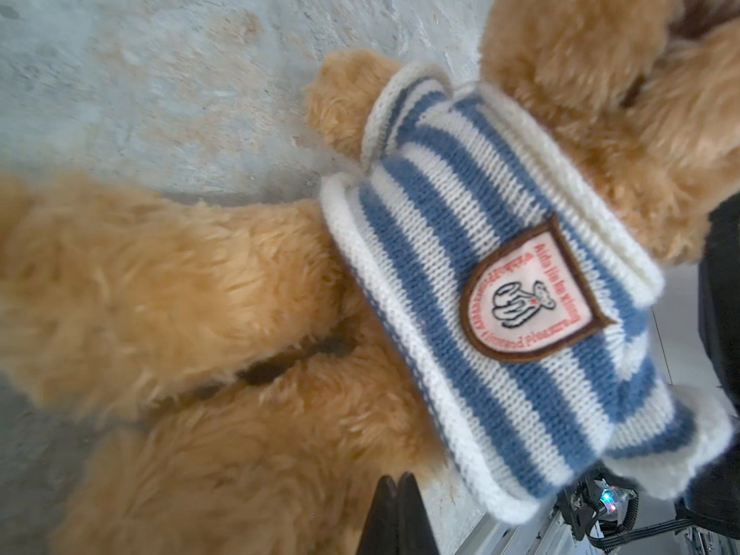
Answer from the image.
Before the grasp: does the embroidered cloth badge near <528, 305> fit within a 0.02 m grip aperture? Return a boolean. False
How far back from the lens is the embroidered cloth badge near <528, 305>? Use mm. About 89 mm.
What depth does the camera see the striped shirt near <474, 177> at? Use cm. Approximately 9.4 cm.
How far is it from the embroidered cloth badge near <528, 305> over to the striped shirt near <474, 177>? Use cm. It comes to 3.8 cm.
